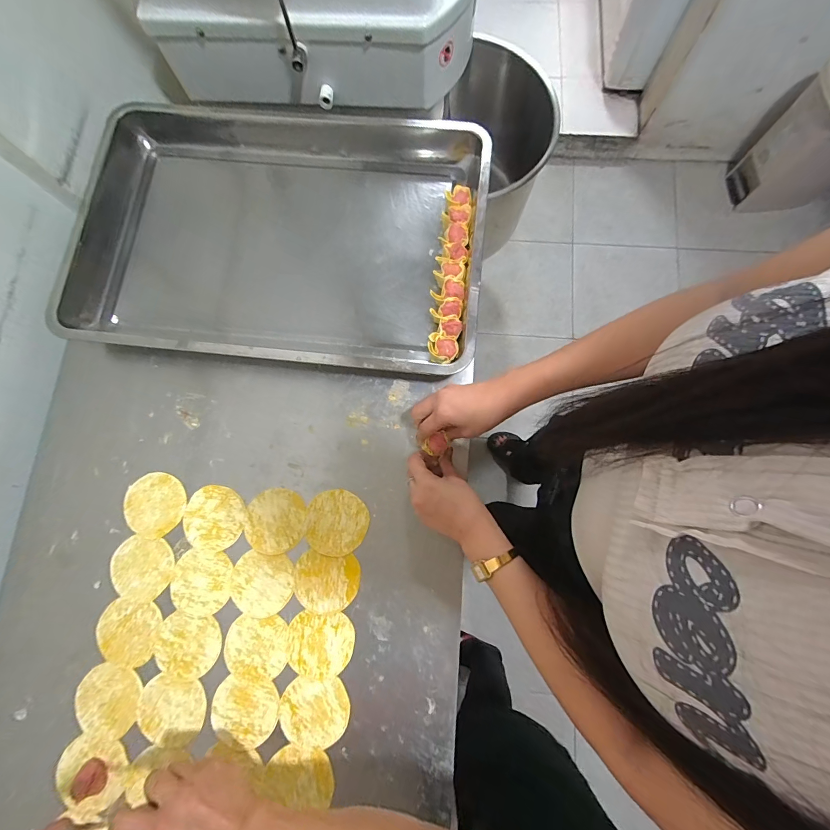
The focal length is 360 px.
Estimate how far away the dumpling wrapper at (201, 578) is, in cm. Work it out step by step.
Edge pixels: (201, 549), (201, 617)
True size ≈ 8.8 cm
Size in the image = 617 − 549 = 68 px
Depth = focal length × true size ÷ size in the image = 360 × 8.8 ÷ 68 = 46.6 cm
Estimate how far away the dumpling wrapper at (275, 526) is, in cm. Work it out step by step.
Edge pixels: (275, 488), (275, 555)
True size ≈ 8.9 cm
Size in the image = 555 − 488 = 67 px
Depth = focal length × true size ÷ size in the image = 360 × 8.9 ÷ 67 = 47.8 cm
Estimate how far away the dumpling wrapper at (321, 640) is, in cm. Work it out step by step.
Edge pixels: (324, 614), (324, 678)
True size ≈ 8.1 cm
Size in the image = 678 − 614 = 64 px
Depth = focal length × true size ÷ size in the image = 360 × 8.1 ÷ 64 = 45.6 cm
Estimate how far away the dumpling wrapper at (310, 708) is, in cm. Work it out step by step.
Edge pixels: (314, 679), (314, 748)
True size ≈ 8.3 cm
Size in the image = 748 − 679 = 69 px
Depth = focal length × true size ÷ size in the image = 360 × 8.3 ÷ 69 = 43.3 cm
